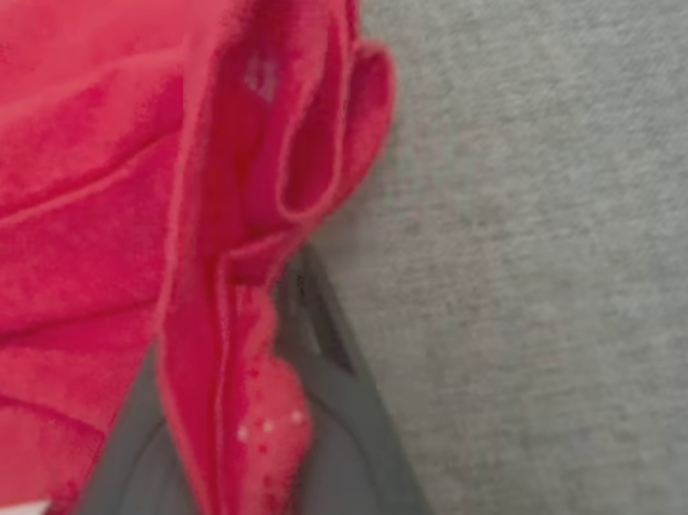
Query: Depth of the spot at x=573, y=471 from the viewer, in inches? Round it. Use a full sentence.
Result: The spot at x=573, y=471 lies at roughly 4 inches from the camera.
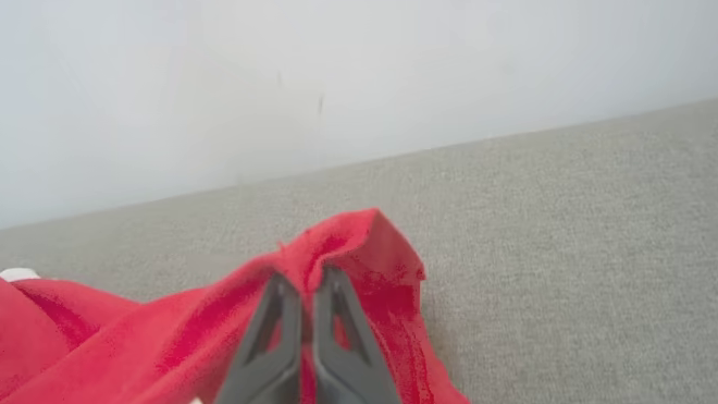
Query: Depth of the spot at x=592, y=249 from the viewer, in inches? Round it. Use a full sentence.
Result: The spot at x=592, y=249 lies at roughly 10 inches from the camera.
